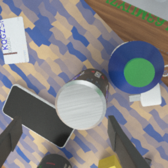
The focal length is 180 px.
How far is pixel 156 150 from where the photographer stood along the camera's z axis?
35.4cm

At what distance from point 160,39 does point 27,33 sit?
23.7 cm

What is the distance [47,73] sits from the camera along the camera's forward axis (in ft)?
1.169

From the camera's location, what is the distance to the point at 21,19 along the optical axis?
13.46 inches

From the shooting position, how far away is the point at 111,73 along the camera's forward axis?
23.8cm

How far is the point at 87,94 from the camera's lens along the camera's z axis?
0.738ft

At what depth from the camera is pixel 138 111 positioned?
344 millimetres

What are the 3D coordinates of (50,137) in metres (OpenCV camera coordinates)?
(-0.070, 0.111, 0.376)

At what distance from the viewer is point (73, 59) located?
0.343 meters

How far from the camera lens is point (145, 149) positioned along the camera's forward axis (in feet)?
1.171

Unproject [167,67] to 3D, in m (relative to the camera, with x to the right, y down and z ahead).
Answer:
(0.140, -0.027, 0.324)

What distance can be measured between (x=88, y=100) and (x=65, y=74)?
13.7 cm

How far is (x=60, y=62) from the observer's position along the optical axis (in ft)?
1.142

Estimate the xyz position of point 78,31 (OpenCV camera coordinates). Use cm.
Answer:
(-1.0, -9.4, 33.1)

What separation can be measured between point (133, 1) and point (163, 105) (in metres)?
0.754
